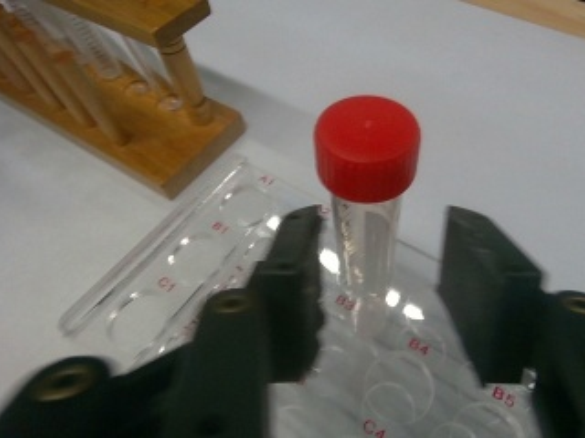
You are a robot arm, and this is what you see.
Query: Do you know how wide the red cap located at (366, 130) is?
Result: Roughly 1.9 centimetres.
